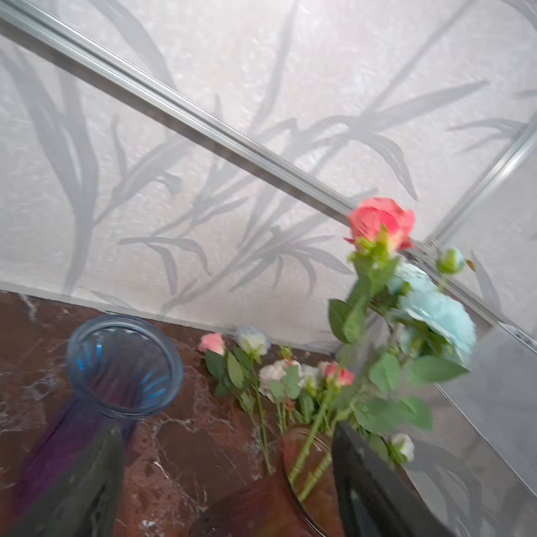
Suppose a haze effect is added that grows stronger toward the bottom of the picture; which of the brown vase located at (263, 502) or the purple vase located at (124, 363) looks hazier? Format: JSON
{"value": "the brown vase"}
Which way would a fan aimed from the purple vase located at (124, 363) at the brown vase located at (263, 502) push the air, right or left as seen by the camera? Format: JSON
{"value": "right"}
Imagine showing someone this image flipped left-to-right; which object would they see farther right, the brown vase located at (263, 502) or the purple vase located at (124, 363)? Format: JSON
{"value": "the purple vase"}
